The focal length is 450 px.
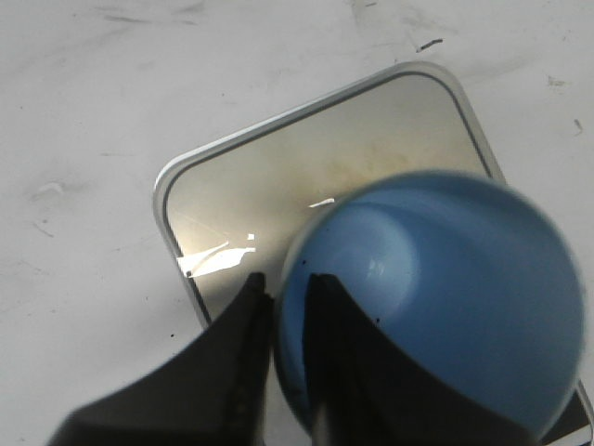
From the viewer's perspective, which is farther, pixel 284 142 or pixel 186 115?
pixel 186 115

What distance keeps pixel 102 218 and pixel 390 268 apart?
0.456 feet

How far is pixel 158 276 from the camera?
222 mm

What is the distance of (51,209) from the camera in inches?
8.74

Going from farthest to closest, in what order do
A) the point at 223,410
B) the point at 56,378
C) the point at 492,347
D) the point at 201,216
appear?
the point at 56,378 → the point at 201,216 → the point at 492,347 → the point at 223,410

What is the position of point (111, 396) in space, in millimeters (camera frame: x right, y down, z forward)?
(-28, 30, 70)

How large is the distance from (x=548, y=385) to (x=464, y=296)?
0.041m

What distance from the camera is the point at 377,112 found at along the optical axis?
193 mm

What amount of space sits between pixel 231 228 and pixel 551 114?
0.175m

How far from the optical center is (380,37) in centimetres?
23.5

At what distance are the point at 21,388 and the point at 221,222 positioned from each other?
0.130 metres

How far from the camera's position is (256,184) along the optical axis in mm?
188

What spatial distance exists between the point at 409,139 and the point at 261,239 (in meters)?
0.075

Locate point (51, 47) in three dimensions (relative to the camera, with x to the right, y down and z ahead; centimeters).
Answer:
(-12.2, -7.6, 22.7)

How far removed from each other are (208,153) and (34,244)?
10.3 cm

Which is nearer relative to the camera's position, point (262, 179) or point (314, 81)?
point (262, 179)

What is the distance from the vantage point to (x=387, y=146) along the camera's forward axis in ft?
0.631

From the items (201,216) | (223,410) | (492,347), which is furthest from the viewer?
(201,216)

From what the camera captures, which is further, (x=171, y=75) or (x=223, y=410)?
(x=171, y=75)

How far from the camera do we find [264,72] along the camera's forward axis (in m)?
0.230

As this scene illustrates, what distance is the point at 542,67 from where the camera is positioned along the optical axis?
9.38 inches

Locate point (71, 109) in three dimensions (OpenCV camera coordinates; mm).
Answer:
(-111, -46, 225)

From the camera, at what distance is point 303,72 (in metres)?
0.231
